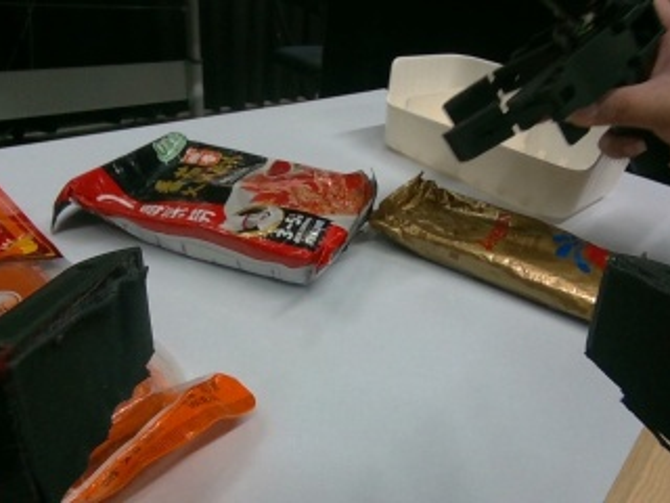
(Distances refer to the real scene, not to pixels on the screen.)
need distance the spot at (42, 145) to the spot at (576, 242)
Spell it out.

forty-six centimetres

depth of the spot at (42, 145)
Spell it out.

forty-two centimetres

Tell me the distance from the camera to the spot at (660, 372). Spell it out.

eight centimetres

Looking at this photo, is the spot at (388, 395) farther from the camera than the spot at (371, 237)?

no

